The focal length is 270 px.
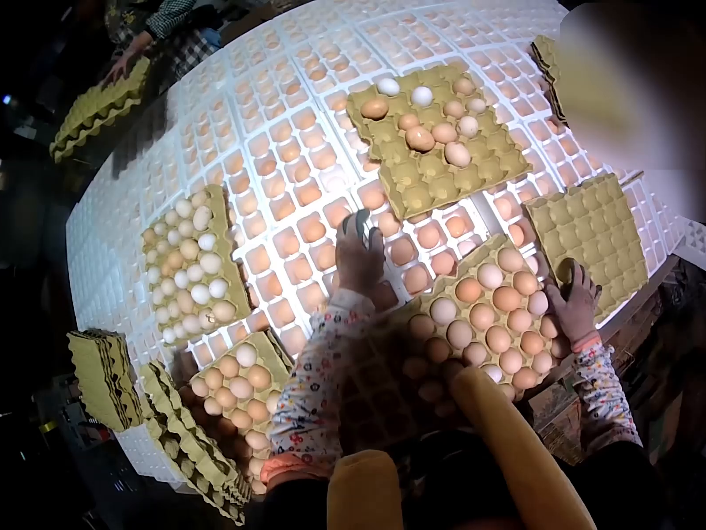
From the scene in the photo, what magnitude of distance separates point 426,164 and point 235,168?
1.413 ft

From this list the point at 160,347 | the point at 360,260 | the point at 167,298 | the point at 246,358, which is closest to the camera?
the point at 360,260

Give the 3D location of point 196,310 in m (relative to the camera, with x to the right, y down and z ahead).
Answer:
(-0.324, 0.090, 0.483)

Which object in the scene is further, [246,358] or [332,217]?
[332,217]

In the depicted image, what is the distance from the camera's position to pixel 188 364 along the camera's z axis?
527mm

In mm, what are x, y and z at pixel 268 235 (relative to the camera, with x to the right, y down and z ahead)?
(-167, -57, 512)

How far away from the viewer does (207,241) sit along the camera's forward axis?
1.591ft

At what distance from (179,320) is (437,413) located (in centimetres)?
54.6

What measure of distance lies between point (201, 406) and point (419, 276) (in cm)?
50.9

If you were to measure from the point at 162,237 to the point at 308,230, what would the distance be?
1.196 ft

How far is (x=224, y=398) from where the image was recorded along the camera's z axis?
417 mm

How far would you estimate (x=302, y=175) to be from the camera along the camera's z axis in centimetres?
53.3

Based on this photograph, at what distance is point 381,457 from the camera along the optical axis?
190mm

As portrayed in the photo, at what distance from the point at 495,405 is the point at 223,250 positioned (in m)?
0.525

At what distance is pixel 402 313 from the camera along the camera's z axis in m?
0.443

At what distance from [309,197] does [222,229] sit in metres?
0.194

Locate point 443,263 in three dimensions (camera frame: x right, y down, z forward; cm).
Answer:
(16.8, -0.2, 48.3)

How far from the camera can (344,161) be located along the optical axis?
50.0 cm

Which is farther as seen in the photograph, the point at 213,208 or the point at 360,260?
the point at 213,208

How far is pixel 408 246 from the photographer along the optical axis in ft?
1.658

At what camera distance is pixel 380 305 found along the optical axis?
0.514 meters

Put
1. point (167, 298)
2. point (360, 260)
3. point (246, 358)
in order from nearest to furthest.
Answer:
point (360, 260) → point (246, 358) → point (167, 298)
